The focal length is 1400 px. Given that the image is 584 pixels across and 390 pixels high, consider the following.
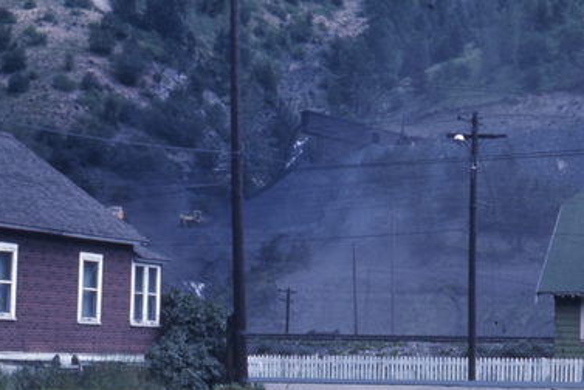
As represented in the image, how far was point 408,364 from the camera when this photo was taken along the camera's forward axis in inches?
2098

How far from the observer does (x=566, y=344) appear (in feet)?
177

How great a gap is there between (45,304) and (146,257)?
5512mm

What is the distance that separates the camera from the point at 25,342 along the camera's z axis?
36.3 meters

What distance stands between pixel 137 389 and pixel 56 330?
3.55 m

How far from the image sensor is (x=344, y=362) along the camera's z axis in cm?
5411

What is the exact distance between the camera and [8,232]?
3555cm

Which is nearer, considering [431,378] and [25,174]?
[25,174]

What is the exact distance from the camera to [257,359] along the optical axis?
2175 inches

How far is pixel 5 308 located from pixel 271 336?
3510 centimetres

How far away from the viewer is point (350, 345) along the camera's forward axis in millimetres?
66798

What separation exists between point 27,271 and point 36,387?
13.9 ft

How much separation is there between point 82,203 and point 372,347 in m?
28.4

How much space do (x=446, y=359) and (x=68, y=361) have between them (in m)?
18.9

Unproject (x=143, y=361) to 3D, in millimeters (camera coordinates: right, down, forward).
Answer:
(-4195, 4702, 40164)

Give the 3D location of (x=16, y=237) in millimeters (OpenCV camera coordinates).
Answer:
(-6963, 1063, 35892)

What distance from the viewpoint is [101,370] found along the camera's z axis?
35.2 meters

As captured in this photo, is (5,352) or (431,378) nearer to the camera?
(5,352)

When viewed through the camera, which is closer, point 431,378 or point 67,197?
point 67,197

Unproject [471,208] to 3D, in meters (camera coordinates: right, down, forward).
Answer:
(6.39, 0.47, 49.47)

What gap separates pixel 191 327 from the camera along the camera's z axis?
127ft
